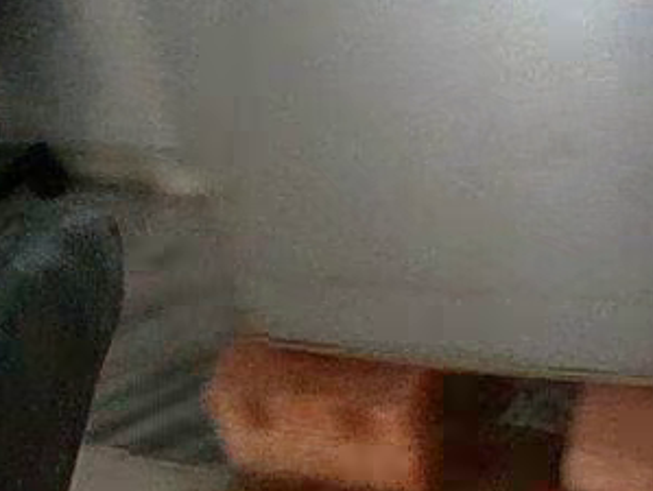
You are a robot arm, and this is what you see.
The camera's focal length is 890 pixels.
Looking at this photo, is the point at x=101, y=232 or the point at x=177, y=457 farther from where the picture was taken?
the point at x=177, y=457
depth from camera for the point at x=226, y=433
0.888 m
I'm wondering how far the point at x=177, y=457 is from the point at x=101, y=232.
0.951 m
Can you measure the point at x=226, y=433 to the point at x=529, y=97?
0.475 m
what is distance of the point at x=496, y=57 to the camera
0.578 m
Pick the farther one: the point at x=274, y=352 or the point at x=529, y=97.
the point at x=274, y=352
